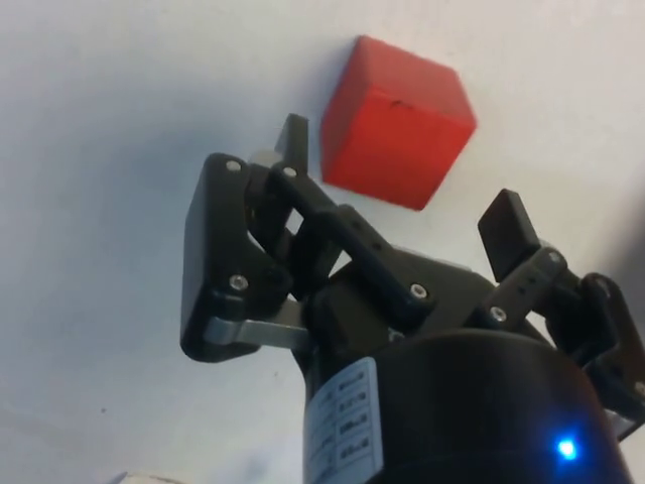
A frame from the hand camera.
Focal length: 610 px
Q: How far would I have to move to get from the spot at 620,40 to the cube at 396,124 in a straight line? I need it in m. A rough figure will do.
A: About 0.12m.
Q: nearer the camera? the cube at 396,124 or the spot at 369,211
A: The cube at 396,124.
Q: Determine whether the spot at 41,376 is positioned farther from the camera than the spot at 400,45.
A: Yes.
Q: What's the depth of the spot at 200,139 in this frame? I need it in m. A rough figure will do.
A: About 0.31m.
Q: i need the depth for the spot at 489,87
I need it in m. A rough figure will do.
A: About 0.30m.
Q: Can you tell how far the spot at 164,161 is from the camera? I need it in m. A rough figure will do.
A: About 0.32m.
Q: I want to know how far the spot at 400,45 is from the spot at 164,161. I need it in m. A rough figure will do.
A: About 0.13m.
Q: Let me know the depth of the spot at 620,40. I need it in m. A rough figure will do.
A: About 0.29m.
